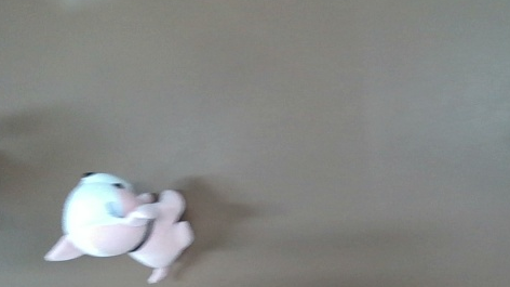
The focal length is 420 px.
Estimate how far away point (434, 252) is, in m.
0.556
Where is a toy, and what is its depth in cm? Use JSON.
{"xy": [109, 221], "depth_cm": 52.5}
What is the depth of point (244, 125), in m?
0.623
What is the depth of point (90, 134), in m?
0.717
